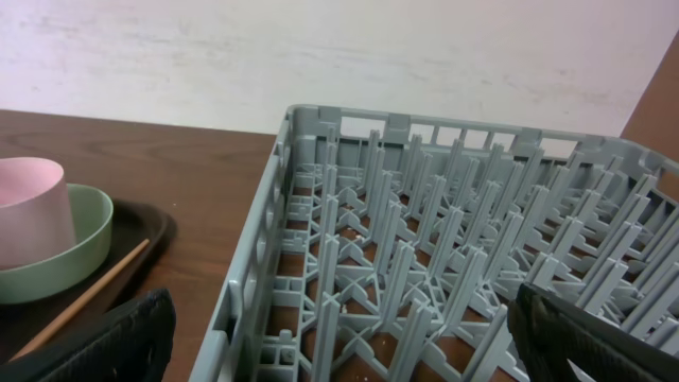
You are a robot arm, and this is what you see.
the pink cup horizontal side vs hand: left
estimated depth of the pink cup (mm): 247
